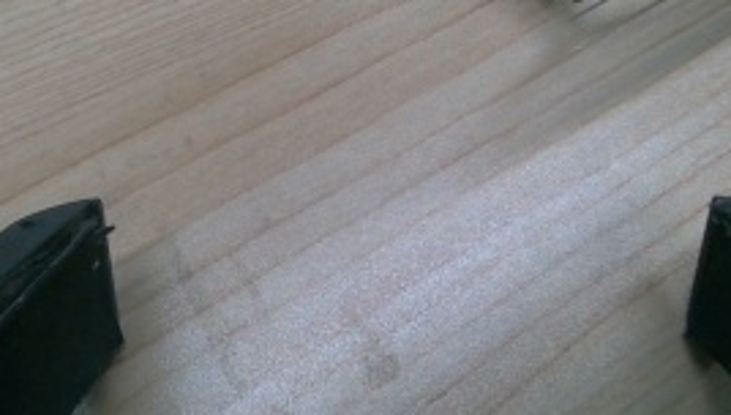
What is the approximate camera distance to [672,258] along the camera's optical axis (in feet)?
0.339

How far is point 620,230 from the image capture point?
0.105m

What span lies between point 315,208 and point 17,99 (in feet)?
0.208

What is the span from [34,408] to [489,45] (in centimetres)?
10.1

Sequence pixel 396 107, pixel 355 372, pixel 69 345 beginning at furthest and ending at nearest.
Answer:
pixel 396 107 → pixel 355 372 → pixel 69 345

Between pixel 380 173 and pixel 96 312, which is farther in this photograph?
pixel 380 173

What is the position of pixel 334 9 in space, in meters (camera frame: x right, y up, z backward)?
(-0.007, 0.042, -0.124)

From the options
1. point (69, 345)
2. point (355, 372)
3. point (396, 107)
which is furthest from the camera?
point (396, 107)

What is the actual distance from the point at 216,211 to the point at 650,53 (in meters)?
0.092

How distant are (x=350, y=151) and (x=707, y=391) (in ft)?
0.228

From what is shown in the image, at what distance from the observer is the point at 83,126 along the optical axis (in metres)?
0.110

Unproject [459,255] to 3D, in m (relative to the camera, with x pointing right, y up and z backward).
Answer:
(0.016, -0.008, -0.102)

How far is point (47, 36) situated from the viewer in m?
0.119

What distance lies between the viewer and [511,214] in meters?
0.106

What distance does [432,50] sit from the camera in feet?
0.395

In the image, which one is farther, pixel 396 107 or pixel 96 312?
pixel 396 107

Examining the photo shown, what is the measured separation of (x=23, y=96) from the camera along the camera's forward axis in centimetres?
11.3

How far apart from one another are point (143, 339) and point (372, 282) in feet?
0.126

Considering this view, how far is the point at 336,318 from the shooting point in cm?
9.7

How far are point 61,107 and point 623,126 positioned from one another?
108mm

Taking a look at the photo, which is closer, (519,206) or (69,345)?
(69,345)

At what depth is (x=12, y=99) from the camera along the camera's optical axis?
0.368 feet

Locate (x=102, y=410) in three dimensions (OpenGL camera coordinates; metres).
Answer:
(-0.040, -0.031, -0.090)
